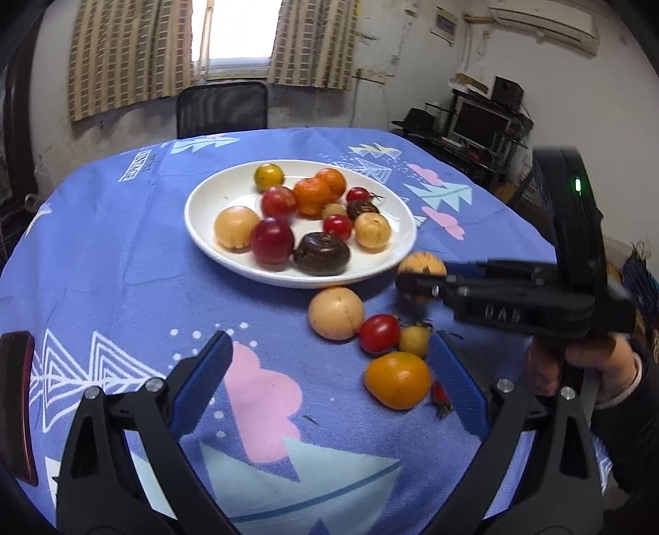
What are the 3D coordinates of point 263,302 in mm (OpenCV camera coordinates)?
(-54, 34, 200)

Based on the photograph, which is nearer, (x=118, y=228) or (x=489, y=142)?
(x=118, y=228)

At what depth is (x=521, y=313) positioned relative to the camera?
9.7 centimetres

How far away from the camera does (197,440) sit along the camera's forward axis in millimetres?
107

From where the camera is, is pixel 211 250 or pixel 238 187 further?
pixel 238 187

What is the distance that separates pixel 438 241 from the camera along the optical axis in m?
0.305

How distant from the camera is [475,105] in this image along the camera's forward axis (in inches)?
51.10

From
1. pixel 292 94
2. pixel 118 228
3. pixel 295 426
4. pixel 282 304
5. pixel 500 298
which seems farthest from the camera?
pixel 292 94

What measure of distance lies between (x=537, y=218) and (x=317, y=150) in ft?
4.184

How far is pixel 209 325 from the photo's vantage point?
6.85 inches

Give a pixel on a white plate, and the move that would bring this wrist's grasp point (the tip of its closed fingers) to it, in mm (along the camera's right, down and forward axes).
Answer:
(206, 206), offset (-141, -98, 130)

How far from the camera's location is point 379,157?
511 mm

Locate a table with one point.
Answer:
(103, 247)

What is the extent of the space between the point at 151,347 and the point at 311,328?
0.127m

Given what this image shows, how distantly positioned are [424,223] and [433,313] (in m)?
0.162

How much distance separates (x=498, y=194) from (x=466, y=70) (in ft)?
3.513

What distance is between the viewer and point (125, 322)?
0.503ft

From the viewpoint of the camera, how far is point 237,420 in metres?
0.125

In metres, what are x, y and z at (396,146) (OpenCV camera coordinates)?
(0.170, -0.292, 0.580)
